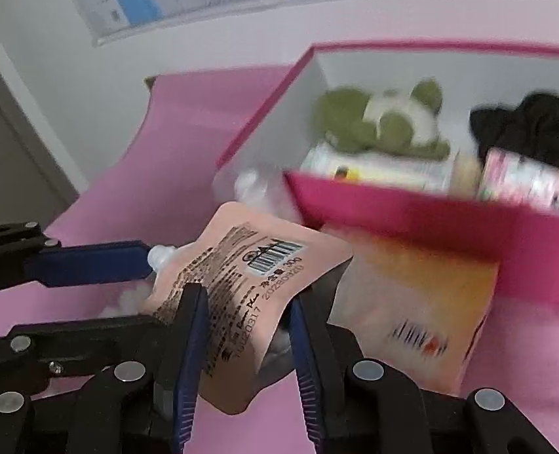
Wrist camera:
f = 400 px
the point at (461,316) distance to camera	7.7 inches
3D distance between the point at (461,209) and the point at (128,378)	7.3 inches
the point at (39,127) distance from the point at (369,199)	56.8 inches
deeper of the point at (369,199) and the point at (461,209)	The point at (369,199)
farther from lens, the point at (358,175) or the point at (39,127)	The point at (39,127)
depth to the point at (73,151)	52.6 inches
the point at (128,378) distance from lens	3.0 inches
